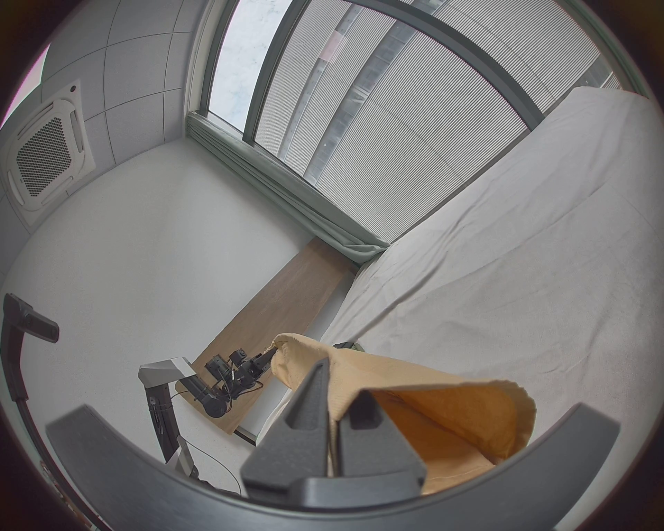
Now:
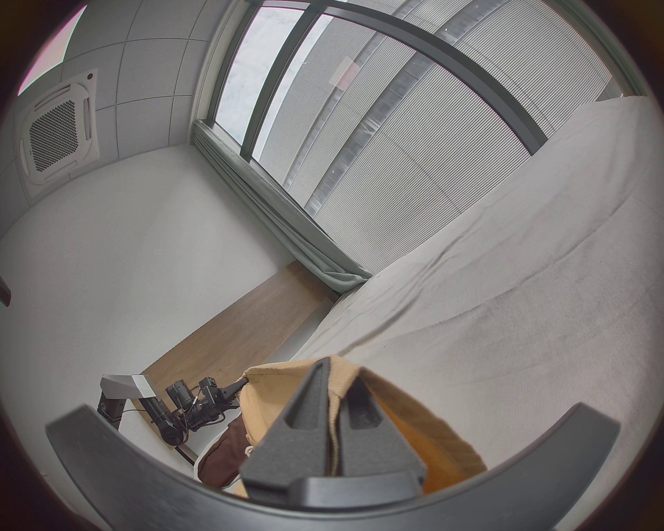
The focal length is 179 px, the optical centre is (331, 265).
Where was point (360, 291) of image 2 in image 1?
[381, 260]
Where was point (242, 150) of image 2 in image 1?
[244, 136]
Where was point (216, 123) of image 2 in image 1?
[210, 112]
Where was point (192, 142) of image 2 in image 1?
[188, 135]
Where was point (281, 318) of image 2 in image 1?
[311, 292]
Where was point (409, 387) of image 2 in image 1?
[458, 319]
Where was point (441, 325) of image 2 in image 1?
[470, 275]
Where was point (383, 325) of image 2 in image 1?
[419, 283]
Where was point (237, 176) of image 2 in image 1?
[244, 163]
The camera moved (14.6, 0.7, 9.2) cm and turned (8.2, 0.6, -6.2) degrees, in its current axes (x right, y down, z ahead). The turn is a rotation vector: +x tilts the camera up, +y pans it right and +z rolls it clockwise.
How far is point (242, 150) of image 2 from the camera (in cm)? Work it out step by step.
Same point in image 1: (244, 136)
Lens distortion: too large to triangulate
Depth by eye: about 144.4 cm
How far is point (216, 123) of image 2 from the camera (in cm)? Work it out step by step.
Same point in image 1: (210, 112)
Lens distortion: too large to triangulate
Depth by eye: about 155.7 cm
